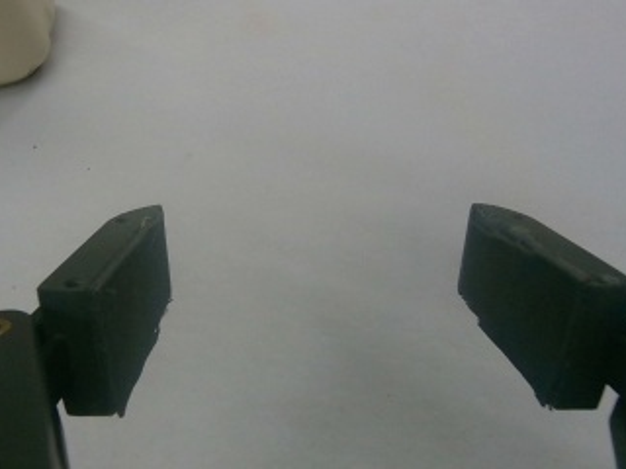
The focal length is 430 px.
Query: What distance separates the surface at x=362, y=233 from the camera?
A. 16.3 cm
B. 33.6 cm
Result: A.
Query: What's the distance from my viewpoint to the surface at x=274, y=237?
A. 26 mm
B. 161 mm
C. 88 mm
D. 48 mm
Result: B.
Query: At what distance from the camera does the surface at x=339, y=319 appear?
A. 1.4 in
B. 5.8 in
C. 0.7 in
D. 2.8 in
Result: B.
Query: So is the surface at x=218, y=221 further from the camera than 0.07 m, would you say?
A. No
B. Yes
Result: B.
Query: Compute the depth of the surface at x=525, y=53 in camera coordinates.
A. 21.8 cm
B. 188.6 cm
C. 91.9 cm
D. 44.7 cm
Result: A.
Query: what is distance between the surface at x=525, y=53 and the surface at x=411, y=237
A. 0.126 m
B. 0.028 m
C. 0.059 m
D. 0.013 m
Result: A.
